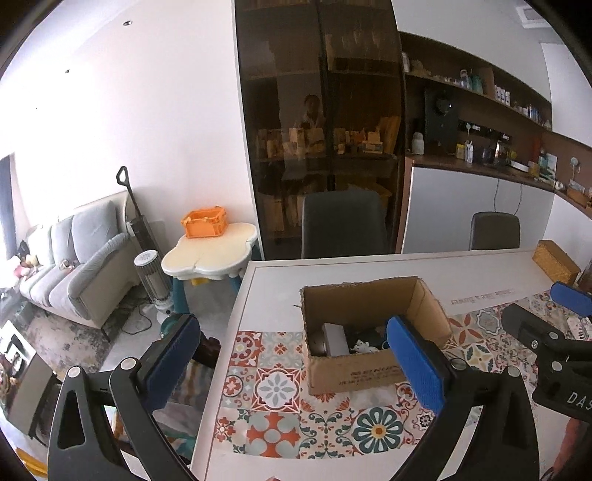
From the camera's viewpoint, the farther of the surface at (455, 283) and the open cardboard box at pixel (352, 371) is the surface at (455, 283).
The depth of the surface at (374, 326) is 458mm.
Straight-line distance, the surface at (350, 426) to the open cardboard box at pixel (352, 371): 119mm.
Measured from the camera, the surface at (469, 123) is 1064mm away.
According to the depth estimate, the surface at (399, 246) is 1269mm from the camera.
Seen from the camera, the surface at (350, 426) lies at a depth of 298mm.
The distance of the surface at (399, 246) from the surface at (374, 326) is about 951mm.
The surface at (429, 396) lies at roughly 62mm from the camera.
